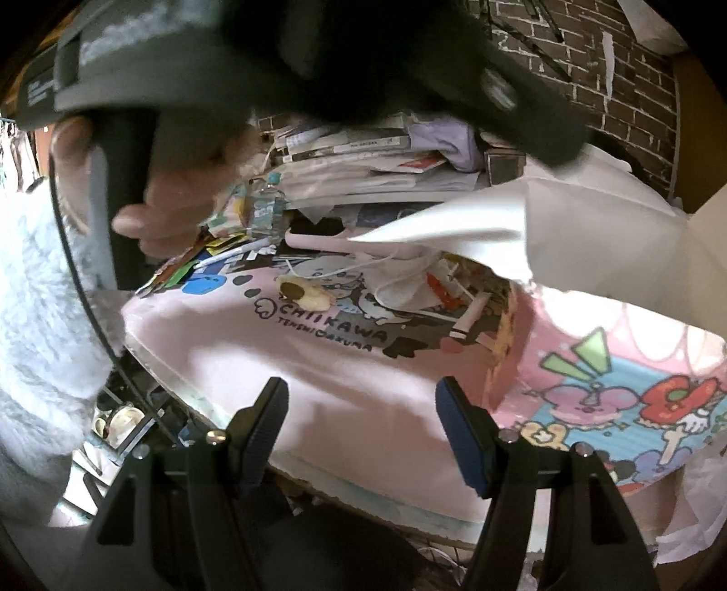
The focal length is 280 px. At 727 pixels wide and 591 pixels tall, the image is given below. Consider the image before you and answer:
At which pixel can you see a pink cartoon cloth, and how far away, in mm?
(346,364), 227 mm

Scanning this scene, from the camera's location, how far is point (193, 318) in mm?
293

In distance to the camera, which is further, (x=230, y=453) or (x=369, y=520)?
(x=369, y=520)

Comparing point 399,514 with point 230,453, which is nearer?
point 230,453

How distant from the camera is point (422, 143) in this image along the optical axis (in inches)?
13.06

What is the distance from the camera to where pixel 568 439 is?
3.74 inches

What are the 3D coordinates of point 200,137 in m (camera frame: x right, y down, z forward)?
(-0.055, -0.057, 0.069)

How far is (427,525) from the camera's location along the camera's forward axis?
0.123 metres

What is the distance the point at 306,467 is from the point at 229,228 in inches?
16.87

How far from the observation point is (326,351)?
0.788 ft

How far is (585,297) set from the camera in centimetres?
6.6

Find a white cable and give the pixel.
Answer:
(342, 270)

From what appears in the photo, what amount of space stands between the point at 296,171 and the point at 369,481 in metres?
0.429

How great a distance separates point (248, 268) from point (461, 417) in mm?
353

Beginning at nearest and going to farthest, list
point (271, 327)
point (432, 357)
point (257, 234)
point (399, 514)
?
1. point (399, 514)
2. point (432, 357)
3. point (271, 327)
4. point (257, 234)

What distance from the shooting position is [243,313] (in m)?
0.292

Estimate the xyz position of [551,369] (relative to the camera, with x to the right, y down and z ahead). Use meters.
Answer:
(0.064, 0.021, 0.077)

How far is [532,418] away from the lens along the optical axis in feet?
0.342

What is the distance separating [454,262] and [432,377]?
6.54 inches
